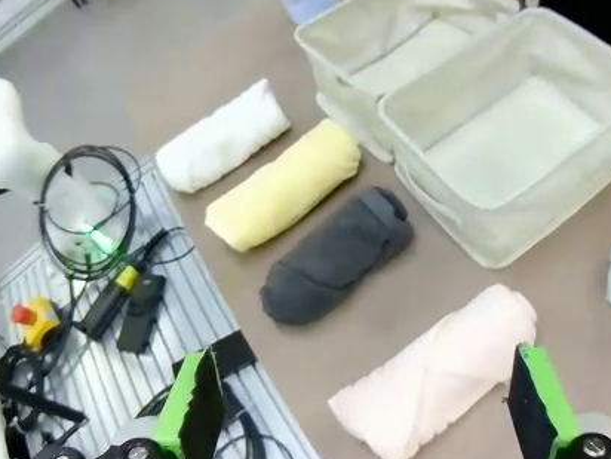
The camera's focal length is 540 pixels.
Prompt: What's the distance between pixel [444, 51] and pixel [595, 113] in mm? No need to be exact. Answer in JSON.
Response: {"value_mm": 280}

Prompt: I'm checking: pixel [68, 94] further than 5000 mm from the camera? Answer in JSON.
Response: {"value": false}

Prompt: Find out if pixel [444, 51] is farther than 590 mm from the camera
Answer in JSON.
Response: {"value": true}

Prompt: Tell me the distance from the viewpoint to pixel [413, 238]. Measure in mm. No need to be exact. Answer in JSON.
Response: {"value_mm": 667}

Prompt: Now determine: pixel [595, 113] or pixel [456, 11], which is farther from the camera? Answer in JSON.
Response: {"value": "pixel [456, 11]"}

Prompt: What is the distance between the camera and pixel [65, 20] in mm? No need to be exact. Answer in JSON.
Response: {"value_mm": 3612}

